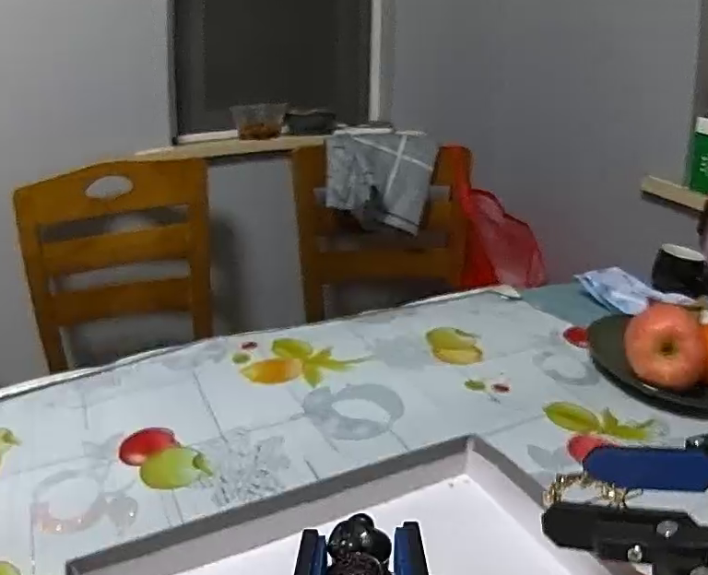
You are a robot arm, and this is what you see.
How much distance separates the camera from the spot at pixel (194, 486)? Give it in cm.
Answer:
39.4 centimeters
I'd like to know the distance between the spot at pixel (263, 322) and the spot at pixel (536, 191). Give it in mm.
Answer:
798 millimeters
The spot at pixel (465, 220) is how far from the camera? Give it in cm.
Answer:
131.3 centimeters
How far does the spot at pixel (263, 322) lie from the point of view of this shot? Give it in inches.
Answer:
57.1 inches
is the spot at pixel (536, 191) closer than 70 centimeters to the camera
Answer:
no
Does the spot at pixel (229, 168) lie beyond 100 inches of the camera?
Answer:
no
